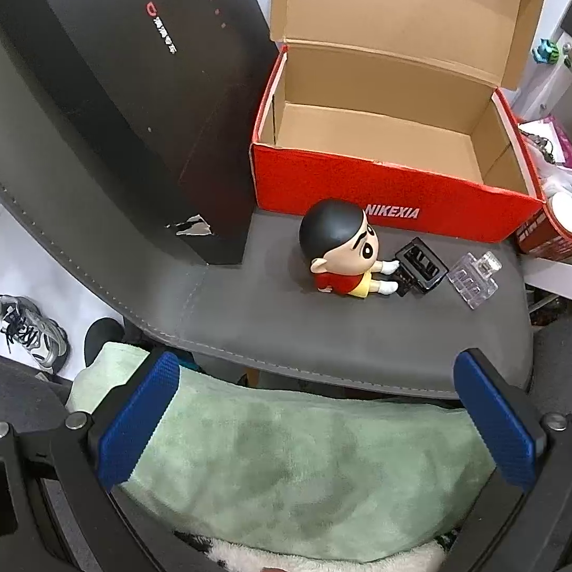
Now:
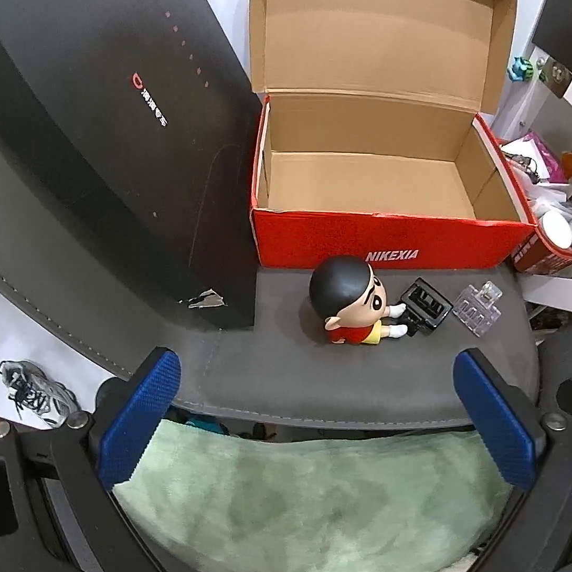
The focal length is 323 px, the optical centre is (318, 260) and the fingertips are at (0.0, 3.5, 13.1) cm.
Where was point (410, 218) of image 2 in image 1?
[413, 171]
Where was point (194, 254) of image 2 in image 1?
[186, 172]
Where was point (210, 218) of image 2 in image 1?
[209, 147]
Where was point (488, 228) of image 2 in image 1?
[494, 195]
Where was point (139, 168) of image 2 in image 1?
[141, 85]
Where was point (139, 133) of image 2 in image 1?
[148, 56]
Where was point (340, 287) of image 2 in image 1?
[331, 229]
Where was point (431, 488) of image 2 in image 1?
[417, 464]
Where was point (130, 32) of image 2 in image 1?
out of view
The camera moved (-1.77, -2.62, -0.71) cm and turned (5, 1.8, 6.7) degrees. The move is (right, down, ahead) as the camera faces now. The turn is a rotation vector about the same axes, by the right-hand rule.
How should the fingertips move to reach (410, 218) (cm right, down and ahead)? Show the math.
Match in image 1: (413, 171)
Lens distortion: too large to triangulate
Estimated depth ≈ 29.2 cm
Right of the camera ≈ 8.6 cm
Down from the camera ≈ -3.9 cm
From the fingertips = (right, down, depth) − fingertips = (8.6, -3.9, 29.2) − (0.0, 3.5, 13.1) = (8.6, -7.4, 16.1) cm
Would the fingertips close on that exact spot? no
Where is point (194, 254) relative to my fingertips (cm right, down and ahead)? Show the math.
Match in image 1: (186, 172)
Lens distortion: too large to triangulate
Estimated depth ≈ 22.8 cm
Right of the camera ≈ -9.2 cm
Down from the camera ≈ -0.5 cm
From the fingertips = (right, down, depth) − fingertips = (-9.2, -0.5, 22.8) − (0.0, 3.5, 13.1) = (-9.2, -4.0, 9.7) cm
Would the fingertips close on that exact spot? no
